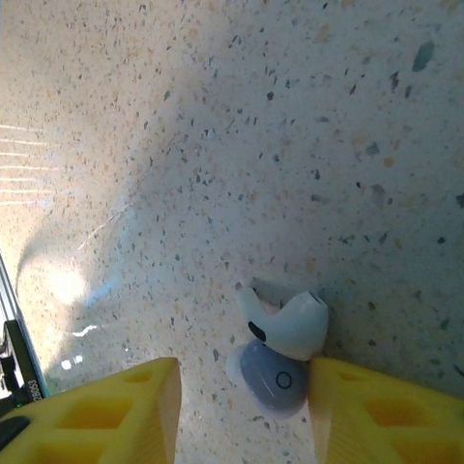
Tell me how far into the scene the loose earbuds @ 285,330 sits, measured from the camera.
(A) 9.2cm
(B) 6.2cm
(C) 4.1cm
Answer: A
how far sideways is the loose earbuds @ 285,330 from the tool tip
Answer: Right by 1.0cm.
